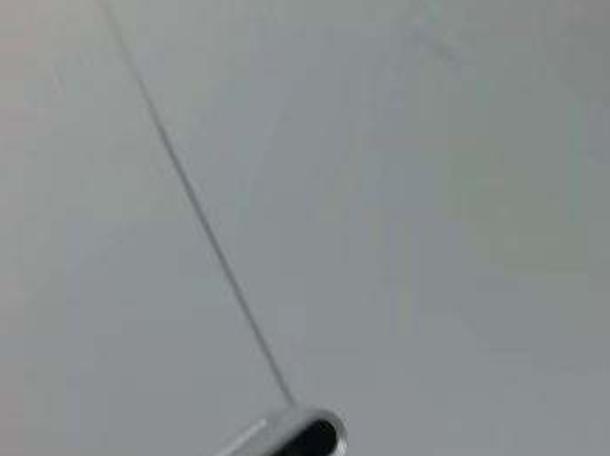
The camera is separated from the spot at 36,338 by 0.836 metres.
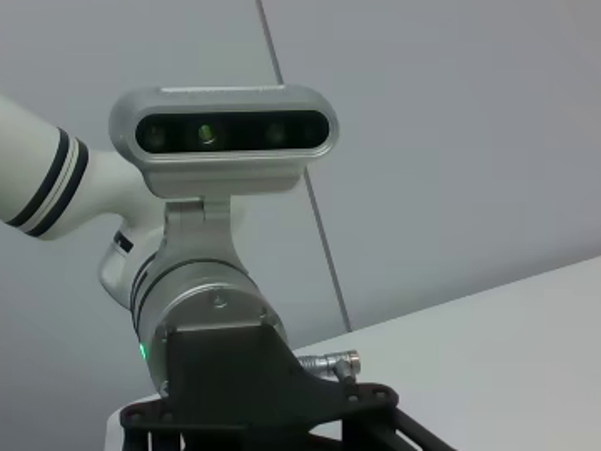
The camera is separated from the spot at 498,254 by 0.898 metres.
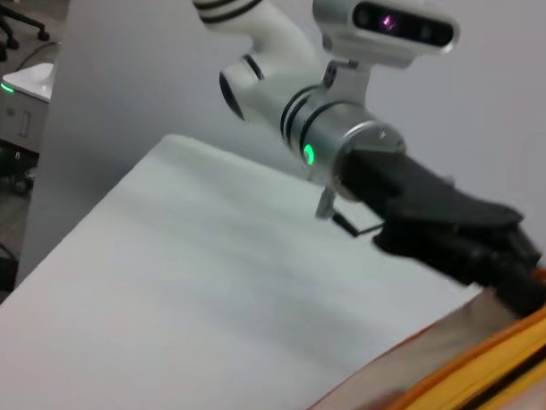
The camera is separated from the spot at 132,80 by 0.787 metres.
